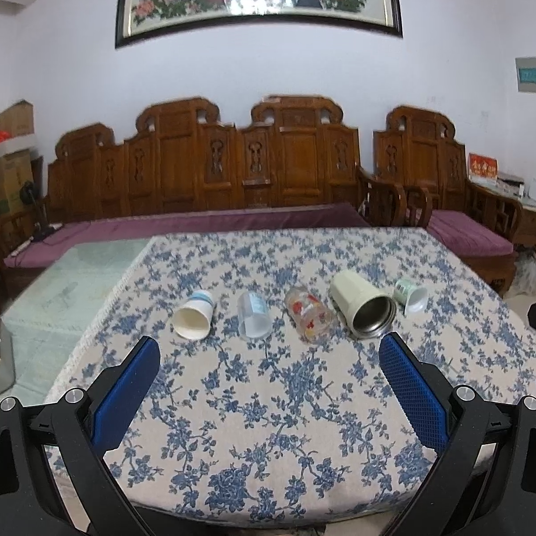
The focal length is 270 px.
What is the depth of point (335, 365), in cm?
41.1
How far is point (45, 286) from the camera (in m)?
0.627
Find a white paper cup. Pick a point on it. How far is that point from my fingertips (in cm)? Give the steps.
Where the fingertips would meet: pixel (269, 331), depth ≈ 13.1 cm
White paper cup: pixel (192, 318), depth ≈ 46.1 cm
Forward = object depth − fingertip depth = 46.1 − 13.1 = 33.0 cm
Right of the fingertips ≈ -13.5 cm
Down from the fingertips ≈ 6.7 cm
Distance = √(forward² + right² + down²) = √(33.0² + (-13.5)² + 6.7²) = 36.3 cm
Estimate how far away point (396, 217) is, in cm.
98.8
